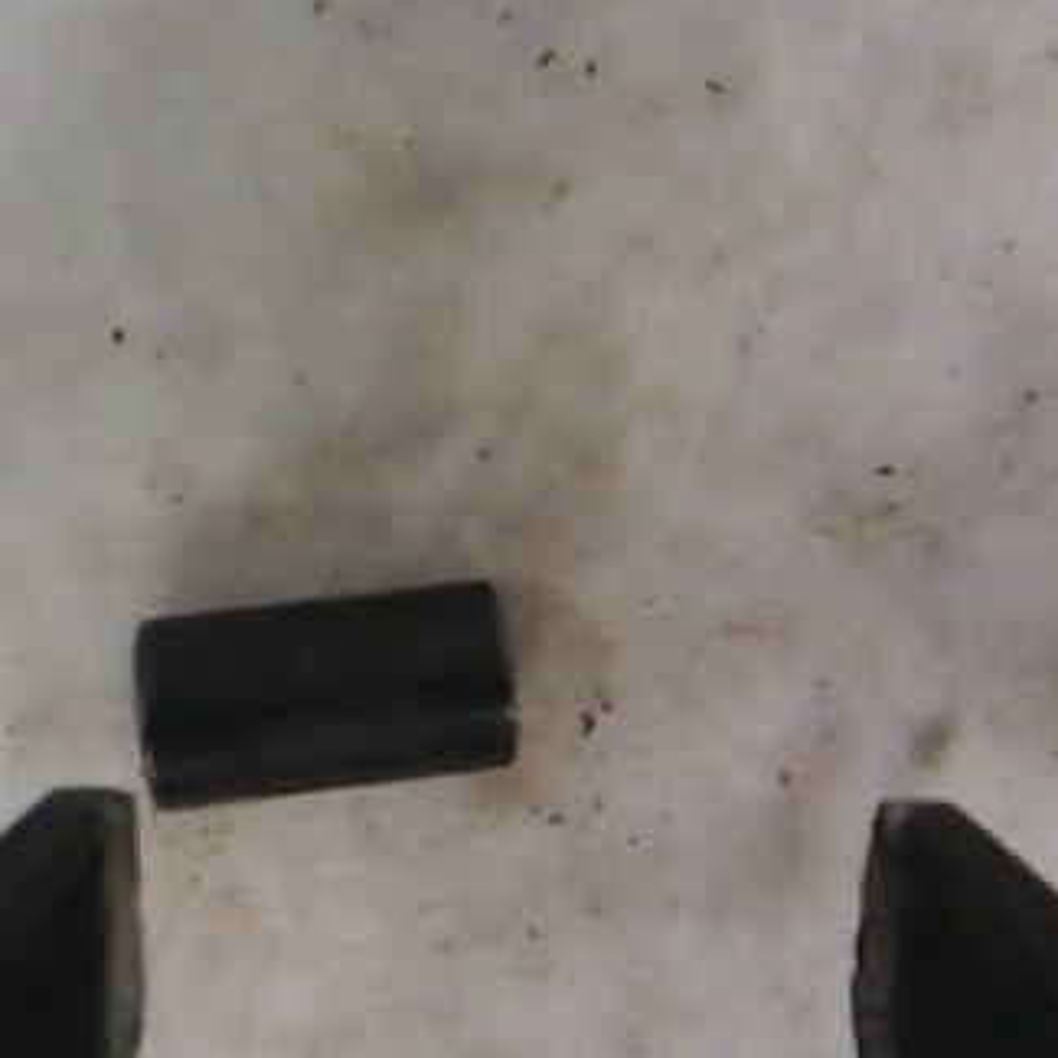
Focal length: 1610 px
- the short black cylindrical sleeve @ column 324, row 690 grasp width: 17 mm
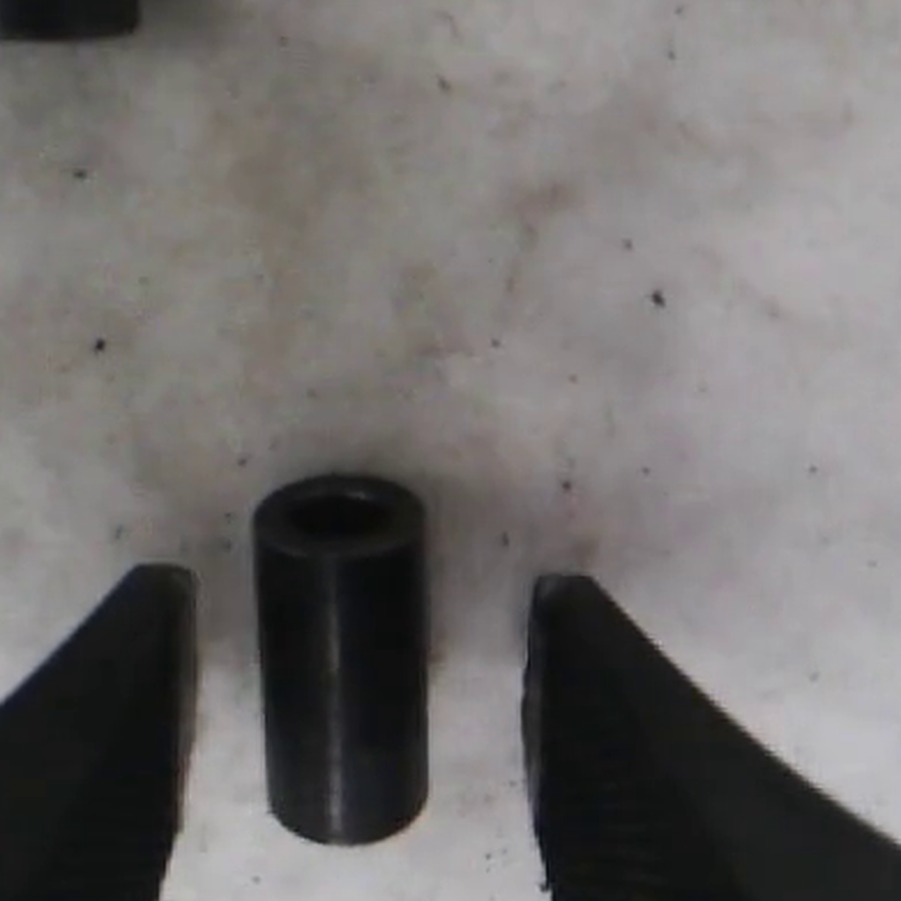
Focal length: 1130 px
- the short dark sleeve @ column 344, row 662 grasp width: 17 mm
